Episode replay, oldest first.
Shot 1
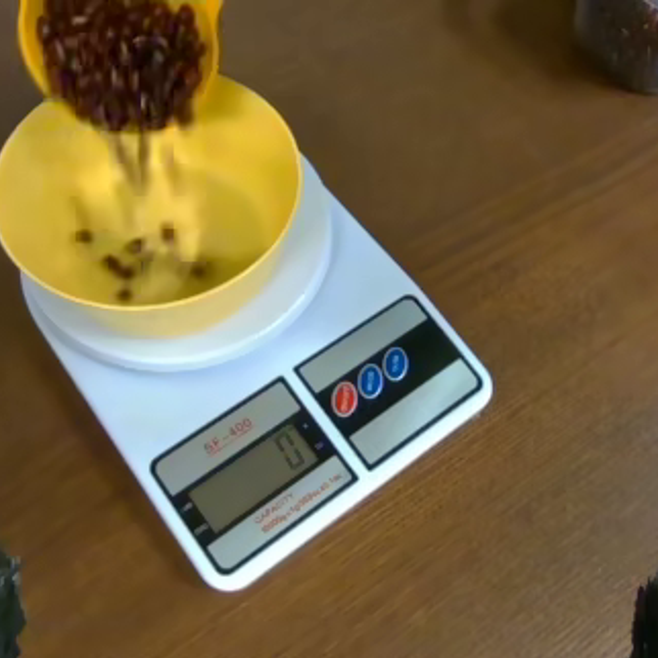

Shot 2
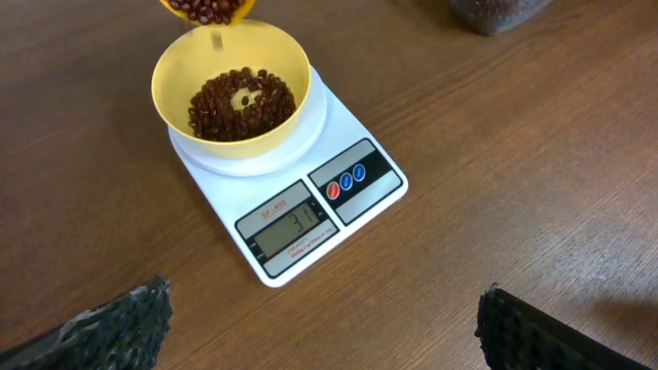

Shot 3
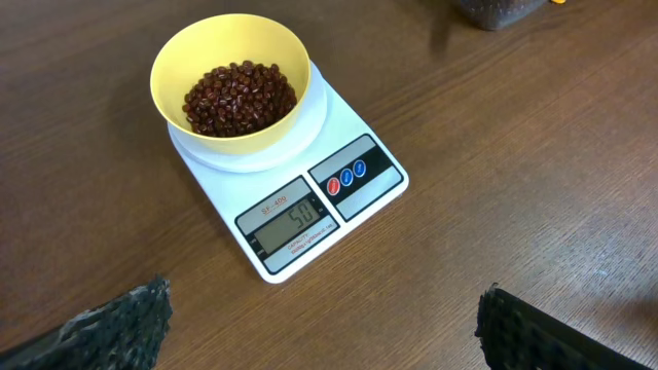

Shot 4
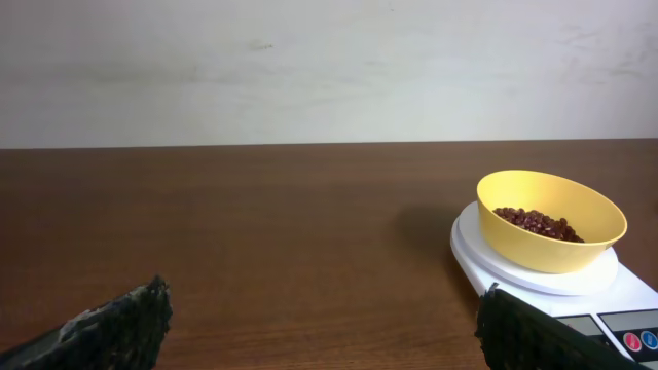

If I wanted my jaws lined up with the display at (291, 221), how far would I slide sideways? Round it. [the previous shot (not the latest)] left 3 cm
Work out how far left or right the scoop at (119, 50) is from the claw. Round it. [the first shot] left 7 cm
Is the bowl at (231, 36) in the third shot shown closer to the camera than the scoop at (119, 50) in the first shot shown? nope
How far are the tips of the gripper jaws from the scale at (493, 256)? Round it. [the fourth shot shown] around 27 cm
